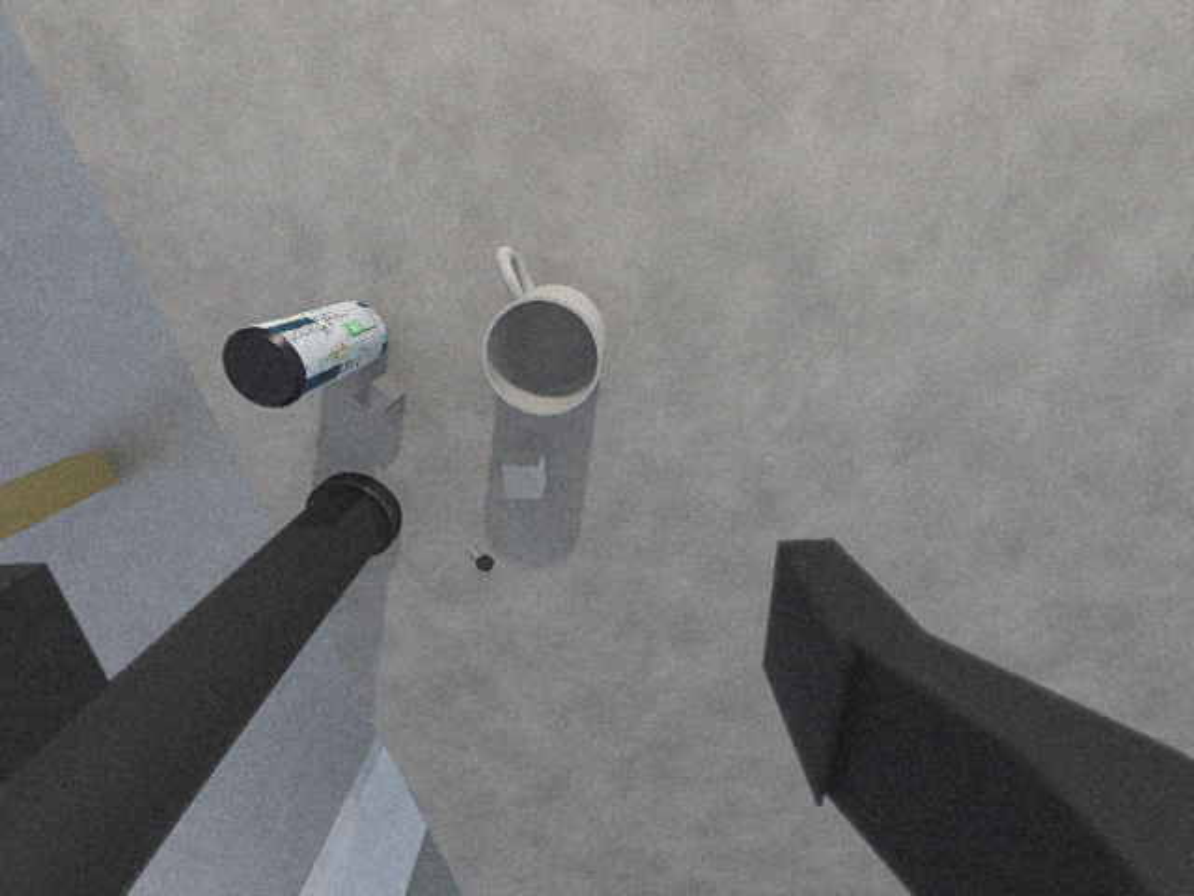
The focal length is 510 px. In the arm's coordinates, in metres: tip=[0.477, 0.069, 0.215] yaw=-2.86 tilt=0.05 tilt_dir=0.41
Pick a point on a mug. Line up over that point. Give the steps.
Mug: pixel (541, 344)
Going straight down, the gripper lands at: (577, 315)
Offset right in the picture ≈ -0.038 m
Offset up in the picture ≈ -0.035 m
Picture right, in the arm's axes = (cos(yaw), sin(yaw)) = (cos(-2.86), sin(-2.86)) = (-0.961, -0.278)
Picture up, in the arm's axes = (-sin(yaw), cos(yaw)) = (0.278, -0.961)
Move = offset right × picture right + offset up × picture up = -0.038 × (-0.961, -0.278) + (-0.035) × (0.278, -0.961) = (0.027, 0.044) m
Target = tip + move = (0.477, 0.069) + (0.027, 0.044) = (0.504, 0.113) m
Length of the move = √(0.027² + 0.044²) = 0.052 m
Already lined up (within 0.02 m)? 0.052 ≥ 0.02, so no
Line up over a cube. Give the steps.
Cube: pixel (525, 475)
Going straight down, the gripper lands at: (577, 315)
Offset right in the picture ≈ -0.057 m
Offset up in the picture ≈ -0.146 m
Picture right, in the arm's axes = (cos(yaw), sin(yaw)) = (cos(-2.86), sin(-2.86)) = (-0.961, -0.278)
Picture up, in the arm's axes = (-sin(yaw), cos(yaw)) = (0.278, -0.961)
Move = offset right × picture right + offset up × picture up = -0.057 × (-0.961, -0.278) + (-0.146) × (0.278, -0.961) = (0.014, 0.156) m
Target = tip + move = (0.477, 0.069) + (0.014, 0.156) = (0.491, 0.225) m
Length of the move = √(0.014² + 0.156²) = 0.157 m
Already lined up (within 0.02 m)? 0.157 ≥ 0.02, so no
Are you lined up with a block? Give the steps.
Block: pixel (379, 394)
Going straight down, the gripper lands at: (577, 315)
Offset right in the picture ≈ -0.177 m
Offset up in the picture ≈ -0.071 m
Picture right, in the arm's axes = (cos(yaw), sin(yaw)) = (cos(-2.86), sin(-2.86)) = (-0.961, -0.278)
Picture up, in the arm's axes = (-sin(yaw), cos(yaw)) = (0.278, -0.961)
Move = offset right × picture right + offset up × picture up = -0.177 × (-0.961, -0.278) + (-0.071) × (0.278, -0.961) = (0.150, 0.117) m
Target = tip + move = (0.477, 0.069) + (0.150, 0.117) = (0.627, 0.186) m
Length of the move = √(0.150² + 0.117²) = 0.190 m
Lined up (within 0.02 m)? 0.190 ≥ 0.02, so no
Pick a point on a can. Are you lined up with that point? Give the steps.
Can: pixel (303, 351)
Going straight down, the gripper lands at: (577, 315)
Offset right in the picture ≈ -0.174 m
Offset up in the picture ≈ -0.013 m
Picture right, in the arm's axes = (cos(yaw), sin(yaw)) = (cos(-2.86), sin(-2.86)) = (-0.961, -0.278)
Picture up, in the arm's axes = (-sin(yaw), cos(yaw)) = (0.278, -0.961)
Move = offset right × picture right + offset up × picture up = -0.174 × (-0.961, -0.278) + (-0.013) × (0.278, -0.961) = (0.164, 0.061) m
Target = tip + move = (0.477, 0.069) + (0.164, 0.061) = (0.641, 0.130) m
Length of the move = √(0.164² + 0.061²) = 0.175 m
Lined up (within 0.02 m)? 0.175 ≥ 0.02, so no
